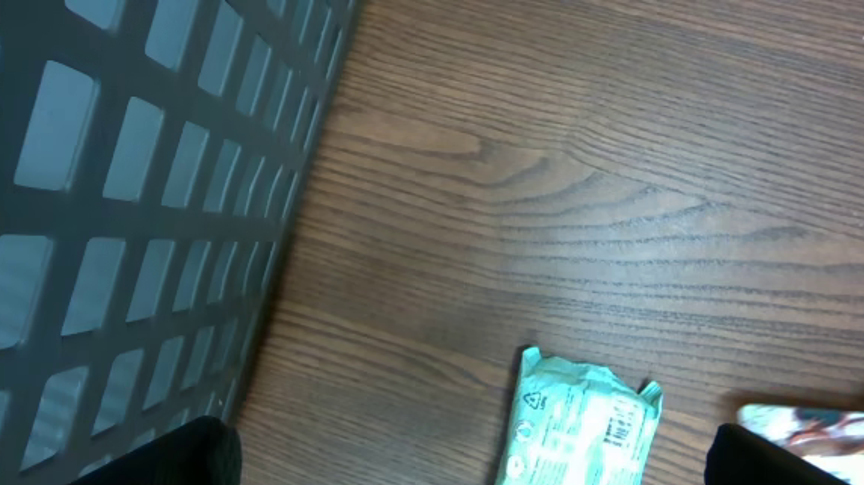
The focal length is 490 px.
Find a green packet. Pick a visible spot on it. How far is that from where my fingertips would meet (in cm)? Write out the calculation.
Where the fingertips would meet: at (460, 446), depth ≈ 9.5 cm
Green packet: at (582, 420), depth ≈ 25.8 cm
Ahead = object depth - fingertip depth = 25.8 - 9.5 = 16.3 cm
Right of the fingertips ≈ 6.3 cm
Down from the fingertips ≈ 4.4 cm
Straight-line distance = sqrt(ahead^2 + right^2 + down^2) = sqrt(16.3^2 + 6.3^2 + 4.4^2) = 18.0 cm
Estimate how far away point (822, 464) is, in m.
0.257
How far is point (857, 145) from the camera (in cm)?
26.6
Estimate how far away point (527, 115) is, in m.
0.280
